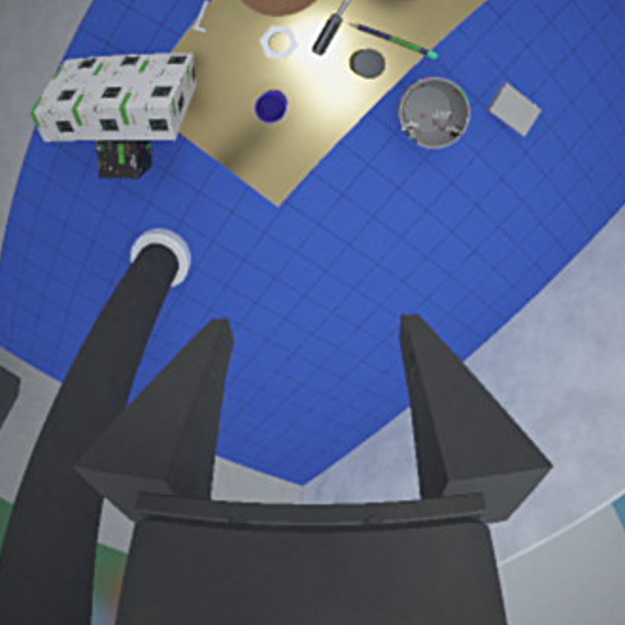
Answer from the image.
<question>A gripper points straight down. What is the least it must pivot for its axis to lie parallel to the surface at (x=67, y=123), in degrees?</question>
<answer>About 57°.</answer>
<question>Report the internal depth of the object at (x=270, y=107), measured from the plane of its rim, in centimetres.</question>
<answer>About 4.9 cm.</answer>
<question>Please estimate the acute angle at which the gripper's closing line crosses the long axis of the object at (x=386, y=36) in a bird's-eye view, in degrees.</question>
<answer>About 20°.</answer>
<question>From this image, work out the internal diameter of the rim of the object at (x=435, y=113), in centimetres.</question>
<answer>About 8.4 cm.</answer>
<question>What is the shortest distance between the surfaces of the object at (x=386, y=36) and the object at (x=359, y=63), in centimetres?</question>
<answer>About 1.9 cm.</answer>
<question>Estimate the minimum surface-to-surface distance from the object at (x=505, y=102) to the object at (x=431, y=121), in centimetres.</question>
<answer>About 4.2 cm.</answer>
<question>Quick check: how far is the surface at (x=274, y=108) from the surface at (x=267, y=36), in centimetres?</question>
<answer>About 9.3 cm.</answer>
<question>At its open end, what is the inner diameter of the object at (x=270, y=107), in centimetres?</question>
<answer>About 3.3 cm.</answer>
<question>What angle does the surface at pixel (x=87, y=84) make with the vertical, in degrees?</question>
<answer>About 33°.</answer>
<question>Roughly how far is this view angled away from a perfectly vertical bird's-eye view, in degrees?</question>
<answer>About 36°.</answer>
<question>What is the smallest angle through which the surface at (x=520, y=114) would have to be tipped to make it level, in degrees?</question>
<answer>About 1°.</answer>
